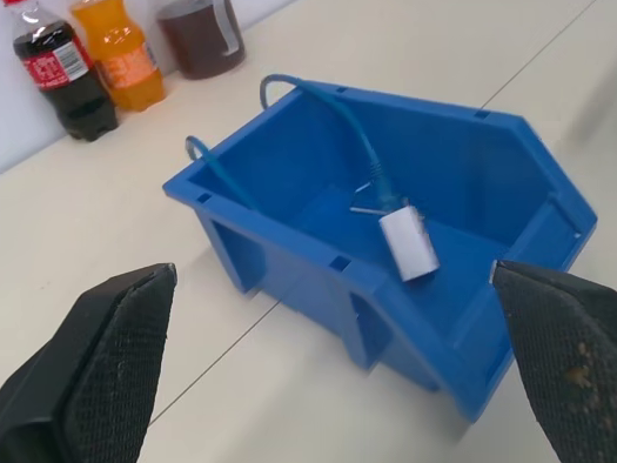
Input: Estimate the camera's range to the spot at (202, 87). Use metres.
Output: about 0.577 m
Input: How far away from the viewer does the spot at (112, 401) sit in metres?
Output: about 0.068 m
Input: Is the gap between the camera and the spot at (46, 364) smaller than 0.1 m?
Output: yes
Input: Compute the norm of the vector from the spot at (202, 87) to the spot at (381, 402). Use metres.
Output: about 0.472 m
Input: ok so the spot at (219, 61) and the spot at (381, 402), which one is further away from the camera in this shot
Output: the spot at (219, 61)
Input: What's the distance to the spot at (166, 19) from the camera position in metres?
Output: about 0.554 m
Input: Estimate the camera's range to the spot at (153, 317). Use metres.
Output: about 0.087 m
